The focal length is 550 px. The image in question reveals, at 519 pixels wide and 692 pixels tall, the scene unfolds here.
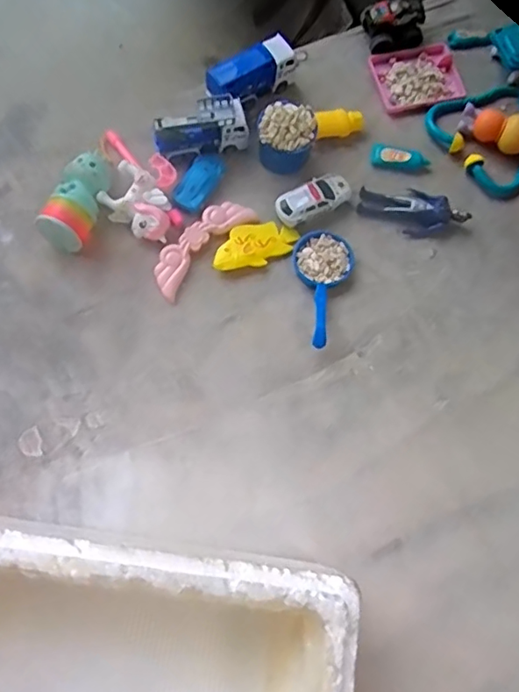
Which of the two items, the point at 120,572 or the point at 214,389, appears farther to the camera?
the point at 214,389

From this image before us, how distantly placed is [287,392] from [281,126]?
28.8 cm

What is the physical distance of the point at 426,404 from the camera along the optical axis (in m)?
0.577

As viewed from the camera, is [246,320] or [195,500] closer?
[195,500]

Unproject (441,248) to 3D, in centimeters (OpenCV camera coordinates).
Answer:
(20.7, -11.0, 62.6)

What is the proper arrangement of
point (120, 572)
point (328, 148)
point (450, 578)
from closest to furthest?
point (120, 572), point (450, 578), point (328, 148)

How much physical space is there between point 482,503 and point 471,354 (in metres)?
0.157

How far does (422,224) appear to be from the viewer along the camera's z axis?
625 mm

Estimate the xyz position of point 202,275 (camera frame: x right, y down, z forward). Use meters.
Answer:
(-0.064, -0.078, 0.614)

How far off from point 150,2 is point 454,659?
1952 millimetres

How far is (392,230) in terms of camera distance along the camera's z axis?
2.071ft

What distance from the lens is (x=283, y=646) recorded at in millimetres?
472

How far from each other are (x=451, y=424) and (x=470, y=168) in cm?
30.0

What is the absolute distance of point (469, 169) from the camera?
0.644 metres

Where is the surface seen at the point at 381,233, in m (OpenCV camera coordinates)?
(0.140, -0.129, 0.633)

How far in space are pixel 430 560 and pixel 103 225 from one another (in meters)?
0.500

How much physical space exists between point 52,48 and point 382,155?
1000 mm

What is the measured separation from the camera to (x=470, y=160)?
25.18 inches

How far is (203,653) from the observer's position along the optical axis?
19.22 inches

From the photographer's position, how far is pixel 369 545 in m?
0.532

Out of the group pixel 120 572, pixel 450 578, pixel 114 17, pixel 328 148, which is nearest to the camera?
pixel 120 572

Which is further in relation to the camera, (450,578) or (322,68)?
(322,68)

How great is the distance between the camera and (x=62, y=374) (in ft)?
1.908
